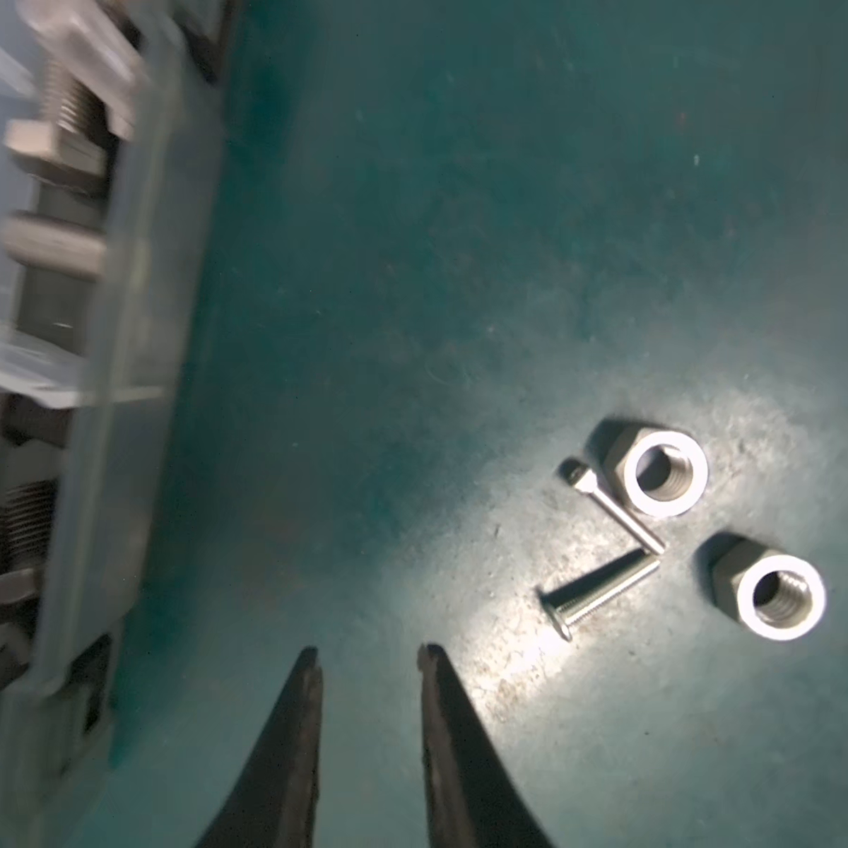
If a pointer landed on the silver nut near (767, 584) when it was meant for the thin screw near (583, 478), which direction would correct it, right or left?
left

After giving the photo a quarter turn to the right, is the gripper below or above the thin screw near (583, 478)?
above

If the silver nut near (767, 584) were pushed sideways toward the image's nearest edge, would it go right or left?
right

